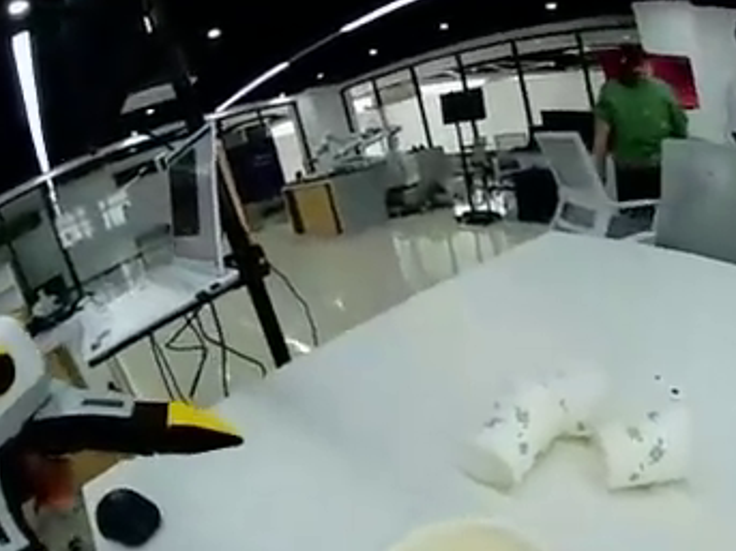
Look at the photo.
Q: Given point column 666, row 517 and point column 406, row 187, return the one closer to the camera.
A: point column 666, row 517
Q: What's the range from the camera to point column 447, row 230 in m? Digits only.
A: 4.53
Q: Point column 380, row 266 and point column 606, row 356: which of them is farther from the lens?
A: point column 380, row 266
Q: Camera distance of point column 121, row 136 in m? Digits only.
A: 5.51
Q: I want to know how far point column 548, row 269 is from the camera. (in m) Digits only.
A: 0.88
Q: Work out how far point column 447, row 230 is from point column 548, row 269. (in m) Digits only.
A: 3.70
